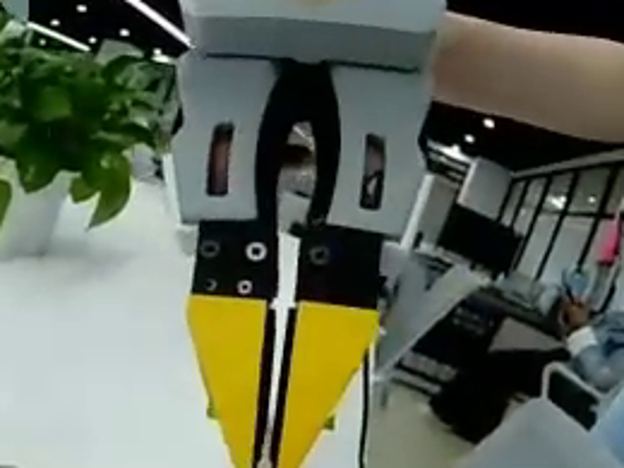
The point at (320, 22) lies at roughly 0.139 metres from the camera.
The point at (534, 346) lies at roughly 2.538 metres from the camera.
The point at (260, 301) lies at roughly 0.125 metres from the camera.
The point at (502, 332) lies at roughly 2.775 metres from the camera.
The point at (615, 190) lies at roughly 4.345 metres from the camera.
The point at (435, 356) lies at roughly 2.902 metres from the camera.
